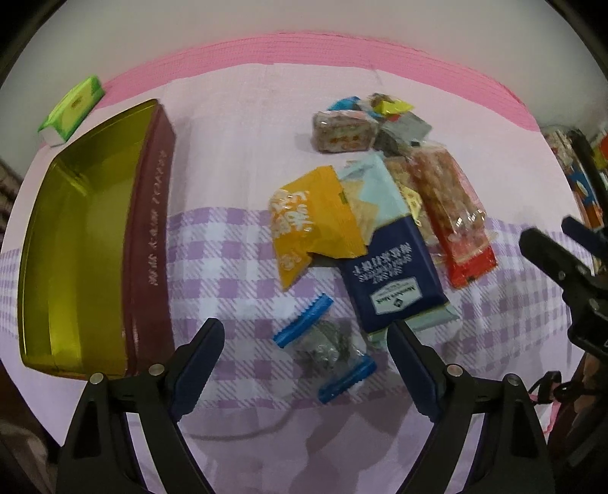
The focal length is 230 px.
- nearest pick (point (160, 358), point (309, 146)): Point (160, 358)
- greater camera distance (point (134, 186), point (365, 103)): Point (365, 103)
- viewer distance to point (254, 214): 16.1cm
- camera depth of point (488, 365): 12.9cm
